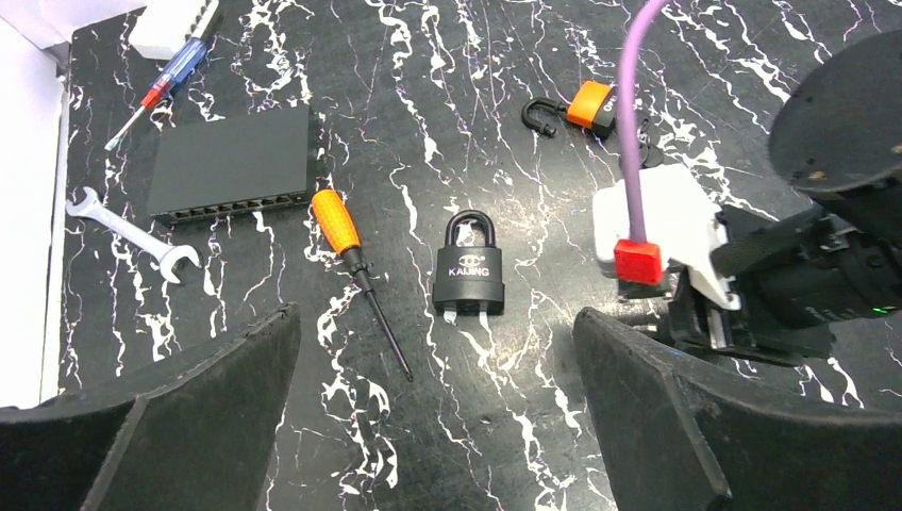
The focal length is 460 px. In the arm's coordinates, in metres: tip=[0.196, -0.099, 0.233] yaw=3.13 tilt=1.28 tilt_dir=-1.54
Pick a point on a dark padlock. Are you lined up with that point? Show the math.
Dark padlock: pixel (468, 287)
Going straight down, the gripper lands at: (478, 394)
Gap right in the picture ≈ -0.004 m
Gap up in the picture ≈ 0.076 m
Picture right, in the arm's axes = (cos(yaw), sin(yaw)) = (cos(3.13), sin(3.13)) = (-1.000, 0.012)
Picture up, in the arm's axes = (-sin(yaw), cos(yaw)) = (-0.012, -1.000)
Move = gap right × picture right + gap up × picture up = -0.004 × (-1.000, 0.012) + 0.076 × (-0.012, -1.000) = (0.003, -0.076) m
Goal = tip + move = (0.196, -0.099) + (0.003, -0.076) = (0.199, -0.175) m
Distance to move = √(0.003² + (-0.076)²) = 0.076 m
Lined up (within 0.02 m)? 0.076 ≥ 0.02, so no
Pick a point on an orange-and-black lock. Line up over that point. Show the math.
Orange-and-black lock: pixel (590, 111)
Going straight down, the gripper lands at: (478, 394)
Gap right in the picture ≈ 0.108 m
Gap up in the picture ≈ 0.238 m
Picture right, in the arm's axes = (cos(yaw), sin(yaw)) = (cos(3.13), sin(3.13)) = (-1.000, 0.012)
Picture up, in the arm's axes = (-sin(yaw), cos(yaw)) = (-0.012, -1.000)
Move = gap right × picture right + gap up × picture up = 0.108 × (-1.000, 0.012) + 0.238 × (-0.012, -1.000) = (-0.111, -0.237) m
Goal = tip + move = (0.196, -0.099) + (-0.111, -0.237) = (0.085, -0.336) m
Distance to move = √((-0.111)² + (-0.237)²) = 0.262 m
Lined up to begin with (within 0.02 m)? 0.262 ≥ 0.02, so no
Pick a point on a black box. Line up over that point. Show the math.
Black box: pixel (230, 169)
Going straight down, the gripper lands at: (478, 394)
Gap right in the picture ≈ -0.226 m
Gap up in the picture ≈ 0.204 m
Picture right, in the arm's axes = (cos(yaw), sin(yaw)) = (cos(3.13), sin(3.13)) = (-1.000, 0.012)
Picture up, in the arm's axes = (-sin(yaw), cos(yaw)) = (-0.012, -1.000)
Move = gap right × picture right + gap up × picture up = -0.226 × (-1.000, 0.012) + 0.204 × (-0.012, -1.000) = (0.224, -0.207) m
Goal = tip + move = (0.196, -0.099) + (0.224, -0.207) = (0.420, -0.306) m
Distance to move = √(0.224² + (-0.207)²) = 0.305 m
Lined up to begin with (within 0.02 m)? 0.305 ≥ 0.02, so no
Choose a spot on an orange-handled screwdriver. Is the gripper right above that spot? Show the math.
Orange-handled screwdriver: pixel (333, 217)
Going straight down, the gripper lands at: (478, 394)
Gap right in the picture ≈ -0.120 m
Gap up in the picture ≈ 0.146 m
Picture right, in the arm's axes = (cos(yaw), sin(yaw)) = (cos(3.13), sin(3.13)) = (-1.000, 0.012)
Picture up, in the arm's axes = (-sin(yaw), cos(yaw)) = (-0.012, -1.000)
Move = gap right × picture right + gap up × picture up = -0.120 × (-1.000, 0.012) + 0.146 × (-0.012, -1.000) = (0.118, -0.147) m
Goal = tip + move = (0.196, -0.099) + (0.118, -0.147) = (0.314, -0.246) m
Distance to move = √(0.118² + (-0.147)²) = 0.189 m
Lined up (within 0.02 m)? 0.189 ≥ 0.02, so no
